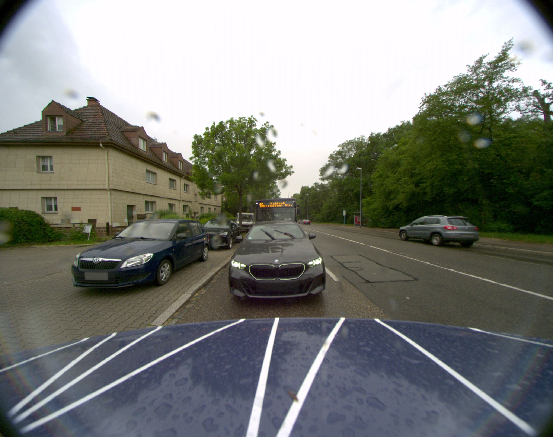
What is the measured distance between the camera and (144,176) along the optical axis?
52.8 feet

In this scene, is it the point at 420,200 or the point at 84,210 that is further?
the point at 420,200

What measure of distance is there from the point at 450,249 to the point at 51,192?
23.9 meters

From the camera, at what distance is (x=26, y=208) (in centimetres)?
1276

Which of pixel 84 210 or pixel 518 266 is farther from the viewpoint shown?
pixel 84 210

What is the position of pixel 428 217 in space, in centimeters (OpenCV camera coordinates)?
(1683, -40, 2160)

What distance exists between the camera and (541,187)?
1188cm

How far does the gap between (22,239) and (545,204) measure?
29436 millimetres

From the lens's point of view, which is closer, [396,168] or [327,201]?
[396,168]

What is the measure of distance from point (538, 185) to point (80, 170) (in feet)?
94.8

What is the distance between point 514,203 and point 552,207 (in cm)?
205

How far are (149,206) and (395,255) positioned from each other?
62.3 feet

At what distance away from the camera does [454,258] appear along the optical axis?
765 centimetres

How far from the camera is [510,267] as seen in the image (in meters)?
6.38

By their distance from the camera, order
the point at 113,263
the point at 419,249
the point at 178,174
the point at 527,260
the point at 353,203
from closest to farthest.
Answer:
the point at 113,263
the point at 527,260
the point at 419,249
the point at 178,174
the point at 353,203

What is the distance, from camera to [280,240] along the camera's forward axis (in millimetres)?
5633

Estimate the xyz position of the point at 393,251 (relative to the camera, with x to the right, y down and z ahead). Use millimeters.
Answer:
(5390, 1440, 9055)

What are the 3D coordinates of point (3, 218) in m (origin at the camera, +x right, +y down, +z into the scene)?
(-13.71, -0.13, 9.71)

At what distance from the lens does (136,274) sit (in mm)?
3730

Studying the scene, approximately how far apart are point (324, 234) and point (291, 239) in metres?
12.7

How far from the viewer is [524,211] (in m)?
14.2

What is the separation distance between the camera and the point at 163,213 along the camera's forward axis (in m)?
17.1

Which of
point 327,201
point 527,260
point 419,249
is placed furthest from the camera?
point 327,201
